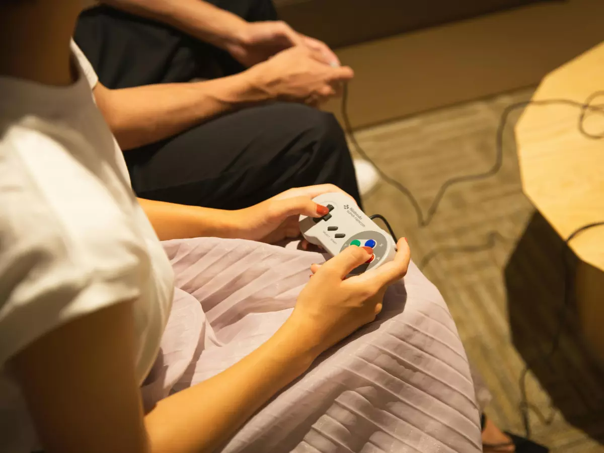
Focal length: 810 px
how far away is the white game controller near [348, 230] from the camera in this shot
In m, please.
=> 0.990 metres
